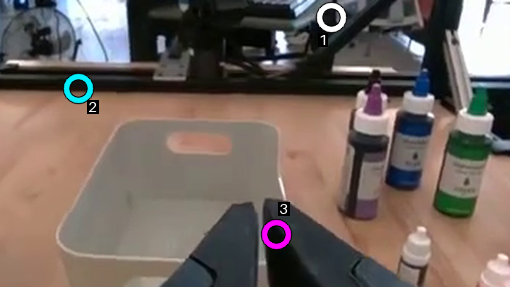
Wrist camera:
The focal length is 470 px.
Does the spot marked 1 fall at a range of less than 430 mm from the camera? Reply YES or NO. NO
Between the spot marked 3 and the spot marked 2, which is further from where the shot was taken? Measured from the camera, the farther of the spot marked 2 and the spot marked 3 is the spot marked 2.
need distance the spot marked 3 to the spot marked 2 The real-world distance between the spot marked 3 and the spot marked 2 is approximately 697 mm.
